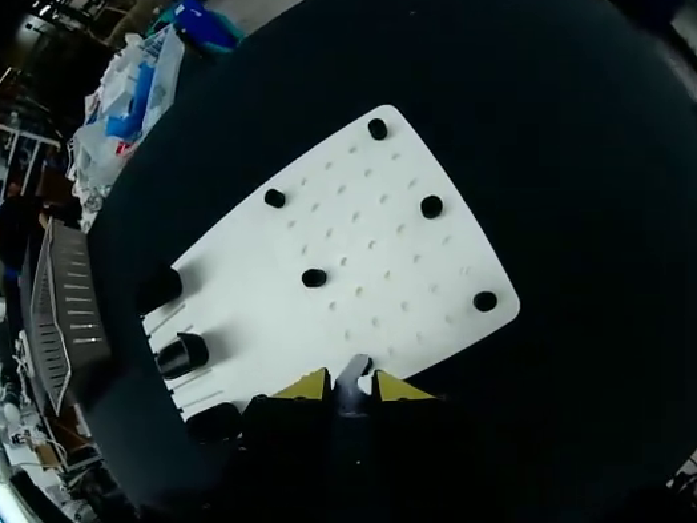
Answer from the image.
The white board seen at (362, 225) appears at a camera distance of 16.9 cm.
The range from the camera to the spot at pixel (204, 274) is 20.3 cm.
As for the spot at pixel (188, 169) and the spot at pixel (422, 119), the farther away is the spot at pixel (188, 169).
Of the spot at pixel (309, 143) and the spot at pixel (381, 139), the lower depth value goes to the spot at pixel (381, 139).
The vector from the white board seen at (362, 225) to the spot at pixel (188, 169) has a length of 18.6 cm.
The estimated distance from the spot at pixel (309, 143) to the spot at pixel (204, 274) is 13.0 cm.
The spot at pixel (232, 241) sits 19.6 cm from the camera.
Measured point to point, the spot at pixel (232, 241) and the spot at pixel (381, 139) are 12.7 cm apart.
